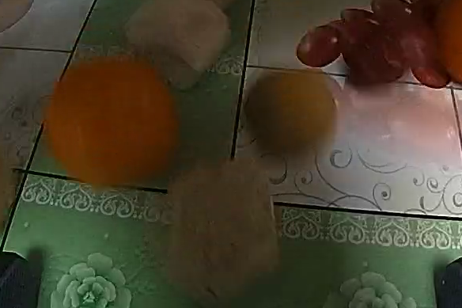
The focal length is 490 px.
Query: Which direction would be a mistaken instruction for sliding from the large orange @ <109, 122> over to the red fruit @ <320, 43> in this image, left or right?
A. right
B. left
Result: B
Query: Printing this photo line by line beginning at the top, would the large orange @ <109, 122> start printing earlier than the red fruit @ <320, 43>?
A. yes
B. no
Result: B
Query: If this photo were mirrored left to right, would the large orange @ <109, 122> end up on the left half?
A. no
B. yes
Result: A
Query: Trimming one side off the image so that the red fruit @ <320, 43> stays in, which side goes, the right or left?
A. right
B. left
Result: B
